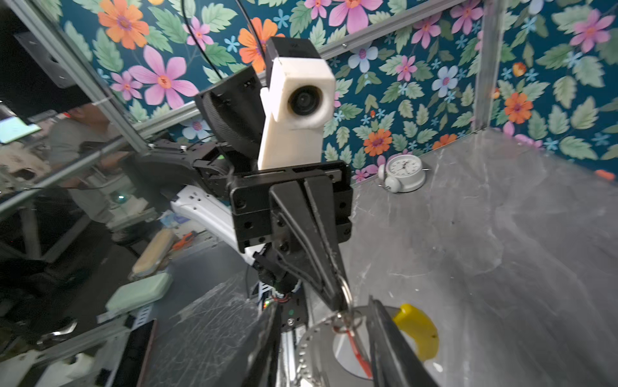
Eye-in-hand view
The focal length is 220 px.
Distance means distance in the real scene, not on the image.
the point at (262, 176) to the point at (307, 223) straight line ... 51 millimeters.
distance between the point at (321, 25) and the point at (150, 365) ... 865 millimeters.
the point at (262, 176) vs the point at (150, 365) nearer camera ... The point at (262, 176).
more distant: the point at (307, 223) or the point at (240, 87) ... The point at (240, 87).
the point at (248, 31) depth value ... 532 millimeters.
